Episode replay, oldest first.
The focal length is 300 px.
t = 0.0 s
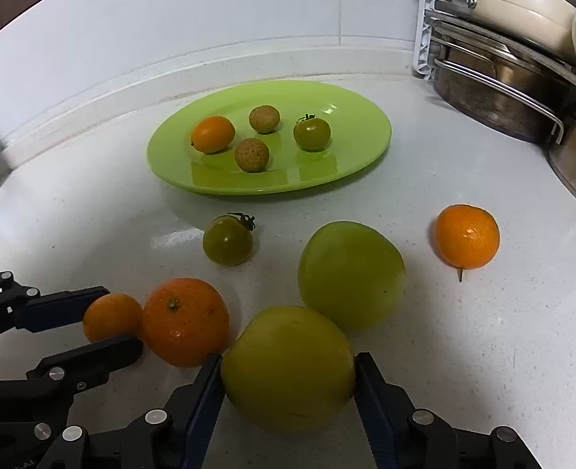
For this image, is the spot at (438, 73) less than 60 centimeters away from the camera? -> Yes.
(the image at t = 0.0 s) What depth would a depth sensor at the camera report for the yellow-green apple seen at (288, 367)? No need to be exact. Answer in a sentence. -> I'd estimate 9 centimeters.
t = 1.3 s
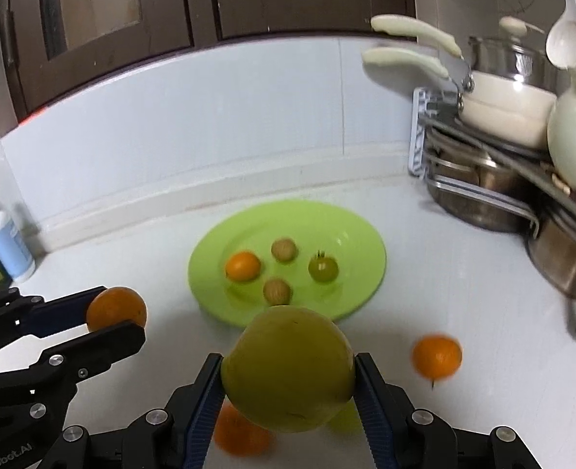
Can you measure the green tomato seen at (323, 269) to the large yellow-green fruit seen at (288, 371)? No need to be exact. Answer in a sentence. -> That's roughly 21 centimeters.
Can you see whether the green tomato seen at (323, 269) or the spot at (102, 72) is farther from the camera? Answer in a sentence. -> The spot at (102, 72) is further.
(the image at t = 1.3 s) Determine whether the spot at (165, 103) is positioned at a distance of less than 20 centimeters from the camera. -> No.
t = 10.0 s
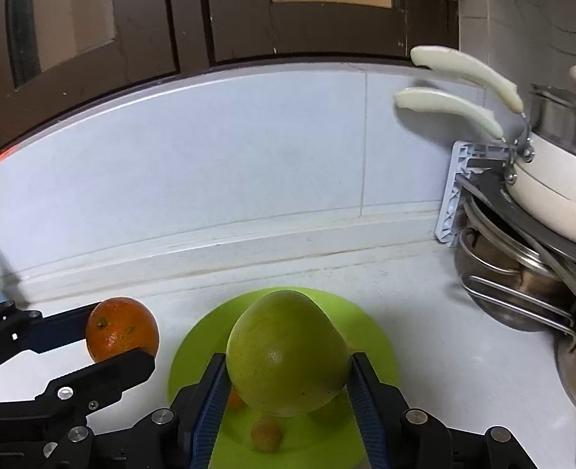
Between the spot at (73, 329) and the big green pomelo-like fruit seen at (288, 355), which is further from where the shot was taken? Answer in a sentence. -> The farther one is the spot at (73, 329).
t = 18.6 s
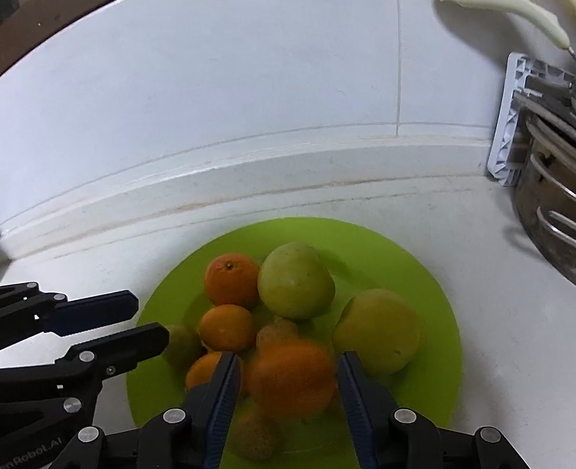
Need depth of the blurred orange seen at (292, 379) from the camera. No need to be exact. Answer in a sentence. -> I'd say 10 centimeters.
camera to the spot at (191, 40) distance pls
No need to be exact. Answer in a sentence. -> The depth is 22 centimeters.
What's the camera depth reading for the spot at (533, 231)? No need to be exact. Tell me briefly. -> Close to 23 centimeters.
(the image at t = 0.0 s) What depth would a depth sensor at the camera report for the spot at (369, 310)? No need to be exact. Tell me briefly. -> 11 centimeters, roughly.
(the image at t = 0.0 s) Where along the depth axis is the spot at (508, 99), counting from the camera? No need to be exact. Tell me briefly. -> 26 centimeters or so.
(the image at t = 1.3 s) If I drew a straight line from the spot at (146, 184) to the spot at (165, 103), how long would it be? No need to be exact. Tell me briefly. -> Best guess: 14 centimeters.
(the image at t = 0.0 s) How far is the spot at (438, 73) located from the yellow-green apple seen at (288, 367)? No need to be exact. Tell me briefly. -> About 43 centimeters.
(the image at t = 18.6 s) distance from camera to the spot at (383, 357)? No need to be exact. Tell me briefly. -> Approximately 14 centimeters.
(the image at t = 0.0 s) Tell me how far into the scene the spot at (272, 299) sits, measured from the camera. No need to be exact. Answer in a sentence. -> It's roughly 16 centimeters from the lens.
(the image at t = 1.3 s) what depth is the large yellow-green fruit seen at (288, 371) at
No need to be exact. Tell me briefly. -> 9 centimeters or so.
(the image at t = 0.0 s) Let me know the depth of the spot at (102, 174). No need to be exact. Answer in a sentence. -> I'd say 27 centimeters.
